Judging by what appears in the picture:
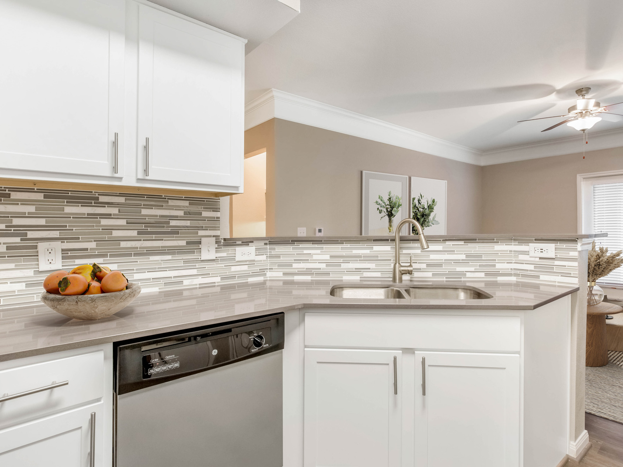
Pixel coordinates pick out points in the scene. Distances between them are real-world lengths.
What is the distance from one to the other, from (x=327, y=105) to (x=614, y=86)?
2.74 meters

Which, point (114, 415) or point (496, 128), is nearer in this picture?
point (114, 415)

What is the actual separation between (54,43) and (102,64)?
0.15 meters

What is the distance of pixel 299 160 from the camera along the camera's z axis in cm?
369

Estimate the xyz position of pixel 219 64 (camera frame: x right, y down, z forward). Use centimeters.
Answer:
(-41, -75, 160)

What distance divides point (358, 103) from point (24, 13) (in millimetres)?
3073

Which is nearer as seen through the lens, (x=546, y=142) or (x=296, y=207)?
(x=296, y=207)

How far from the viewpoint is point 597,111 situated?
3.40 m

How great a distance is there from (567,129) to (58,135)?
5.64 metres

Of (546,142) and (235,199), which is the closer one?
(235,199)

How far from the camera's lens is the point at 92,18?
1.29 meters

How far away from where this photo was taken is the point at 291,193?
142 inches

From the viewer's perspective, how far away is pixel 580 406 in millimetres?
1847

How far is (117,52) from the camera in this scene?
1336 millimetres

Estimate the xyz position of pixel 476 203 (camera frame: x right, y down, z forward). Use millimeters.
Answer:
(2796, -505, 6097)

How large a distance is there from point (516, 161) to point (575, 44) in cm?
351

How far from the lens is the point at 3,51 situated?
3.73 ft

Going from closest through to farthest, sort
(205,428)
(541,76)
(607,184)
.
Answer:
(205,428)
(541,76)
(607,184)

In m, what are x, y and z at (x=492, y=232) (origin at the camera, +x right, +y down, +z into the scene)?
(3.05, -0.03, 6.09)

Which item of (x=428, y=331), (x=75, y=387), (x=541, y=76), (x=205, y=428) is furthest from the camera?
(x=541, y=76)

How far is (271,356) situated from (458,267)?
1.21 meters

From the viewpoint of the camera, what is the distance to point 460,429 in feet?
4.68

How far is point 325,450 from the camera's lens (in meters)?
1.48
